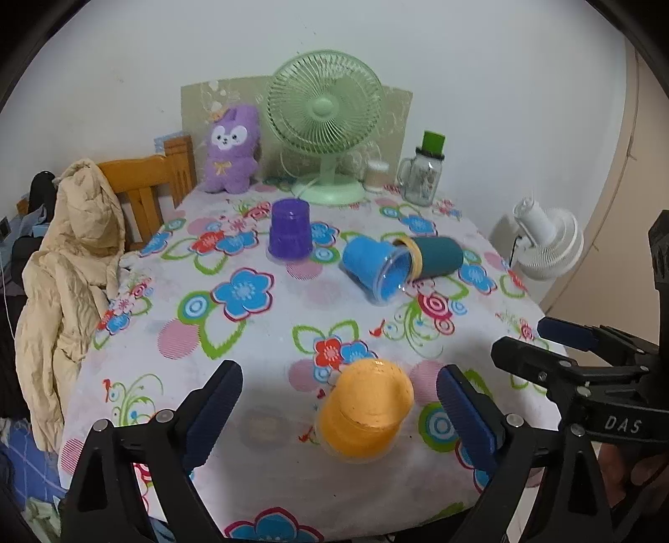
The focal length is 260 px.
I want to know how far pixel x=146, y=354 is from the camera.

Pixel x=146, y=354 sits about 9.2 in away.

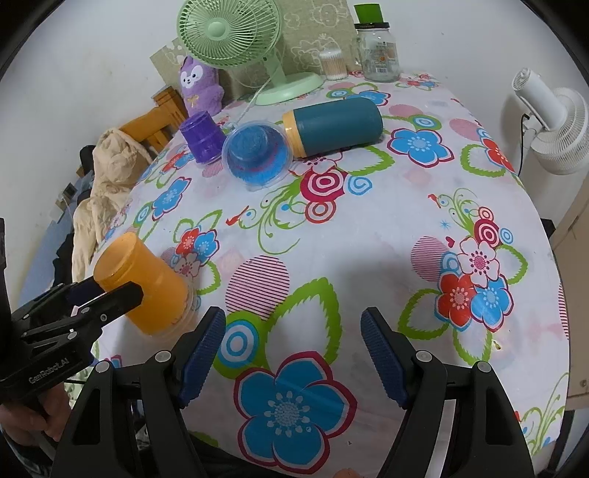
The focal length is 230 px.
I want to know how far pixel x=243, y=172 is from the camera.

Pixel x=243, y=172 sits about 10.1 in away.

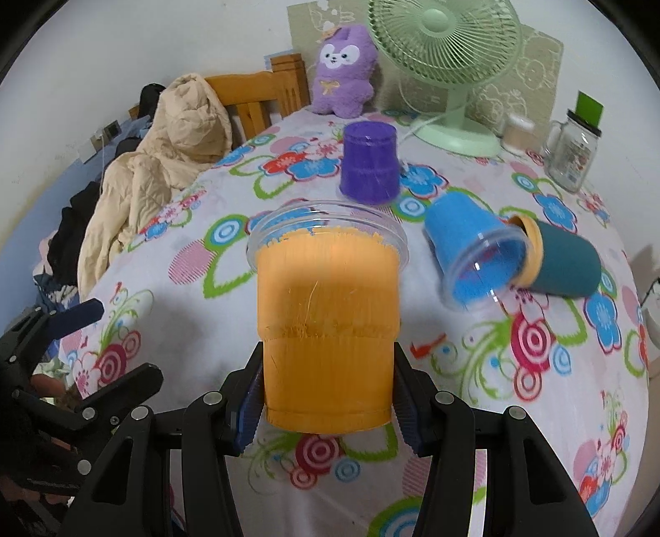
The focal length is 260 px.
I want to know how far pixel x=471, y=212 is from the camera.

Pixel x=471, y=212 sits about 6.5 in away.

